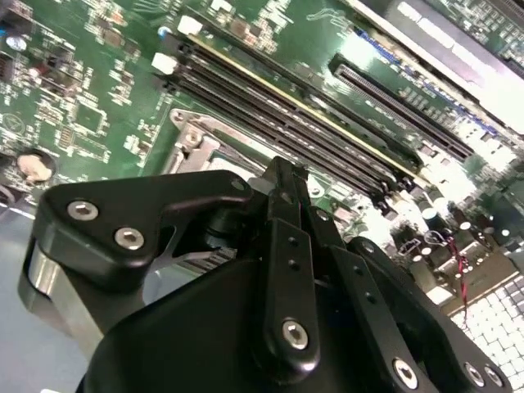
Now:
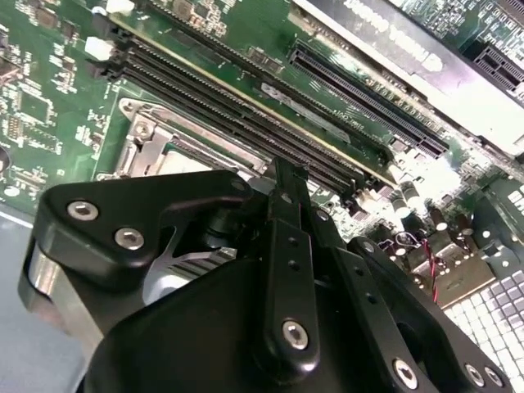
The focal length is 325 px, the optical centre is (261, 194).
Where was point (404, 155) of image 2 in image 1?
[430, 159]
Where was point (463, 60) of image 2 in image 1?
[512, 70]
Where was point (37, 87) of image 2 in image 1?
[93, 99]
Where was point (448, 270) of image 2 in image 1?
[471, 268]
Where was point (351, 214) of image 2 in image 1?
[384, 215]
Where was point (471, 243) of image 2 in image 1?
[491, 241]
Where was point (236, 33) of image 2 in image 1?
[284, 51]
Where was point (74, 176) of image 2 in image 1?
hidden
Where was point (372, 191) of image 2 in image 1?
[404, 192]
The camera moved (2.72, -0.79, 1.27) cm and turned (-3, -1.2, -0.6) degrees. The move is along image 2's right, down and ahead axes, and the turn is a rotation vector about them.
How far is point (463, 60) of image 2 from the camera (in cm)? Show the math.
Match in image 1: (512, 70)
Lens distortion: small
Corrected for the turn = (512, 70) rotated by (3, 1.2, 0.6) degrees = (530, 51)
Shift in x = 530 - 463 = 67 px
Pixels from centre = 530 - 261 = 269 px
Depth = (focal length * move right - pixels from centre * move ahead) / shift = (325 * 2.72 - 269 * 1.27) / 67 = (884 - 341.63) / 67 = 542.37 / 67 = 8.1 cm
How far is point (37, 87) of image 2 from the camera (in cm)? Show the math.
Match in image 1: (93, 99)
Lens distortion: small
Corrected for the turn = (93, 99) rotated by (3, 1.2, 0.6) degrees = (100, 80)
Shift in x = 100 - 37 = 63 px
Pixels from centre = 100 - 261 = -161 px
Depth = (focal length * move right - pixels from centre * move ahead) / shift = (325 * 2.72 - (-161) * 1.27) / 63 = (884 - (-204.47)) / 63 = 1088.47 / 63 = 17.3 cm
